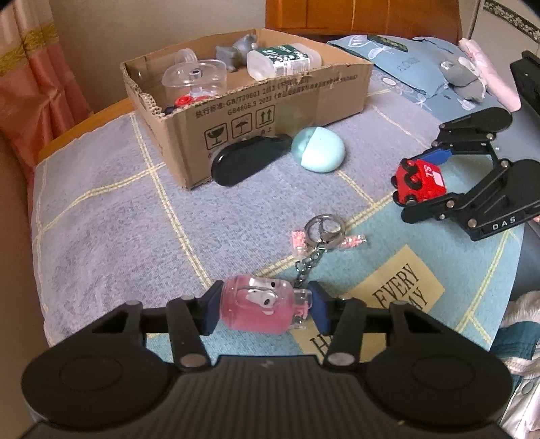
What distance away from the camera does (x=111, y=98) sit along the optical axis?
694mm

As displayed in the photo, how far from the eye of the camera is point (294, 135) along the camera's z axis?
0.247 meters

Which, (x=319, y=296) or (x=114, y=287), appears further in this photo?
(x=114, y=287)

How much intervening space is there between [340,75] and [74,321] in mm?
328

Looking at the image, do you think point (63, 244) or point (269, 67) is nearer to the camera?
point (63, 244)

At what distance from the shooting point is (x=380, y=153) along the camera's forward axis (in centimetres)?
25.4

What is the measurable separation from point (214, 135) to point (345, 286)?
0.492 ft

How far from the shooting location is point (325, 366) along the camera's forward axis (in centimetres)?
5.7

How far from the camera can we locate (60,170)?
0.231 m

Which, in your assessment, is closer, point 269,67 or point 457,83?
point 269,67

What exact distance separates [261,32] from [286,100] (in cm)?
27.6

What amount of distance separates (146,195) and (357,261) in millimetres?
188

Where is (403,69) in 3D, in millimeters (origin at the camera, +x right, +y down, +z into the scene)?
(444, -514, 613)

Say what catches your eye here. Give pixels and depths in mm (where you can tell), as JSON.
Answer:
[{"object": "open cardboard box", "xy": [287, 101], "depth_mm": 206}, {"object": "green-labelled bottle", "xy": [282, 62], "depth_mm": 263}, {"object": "clear container", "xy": [194, 79]}, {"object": "grey soft toy", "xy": [462, 76]}, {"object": "curtain", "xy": [30, 78]}, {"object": "mint case", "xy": [319, 154], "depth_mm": 218}]

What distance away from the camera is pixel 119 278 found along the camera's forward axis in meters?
0.163

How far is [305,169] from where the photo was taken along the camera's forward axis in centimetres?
23.2

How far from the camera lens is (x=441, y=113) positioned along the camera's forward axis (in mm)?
542

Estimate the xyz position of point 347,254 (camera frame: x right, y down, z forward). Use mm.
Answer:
(60, 20, 182)
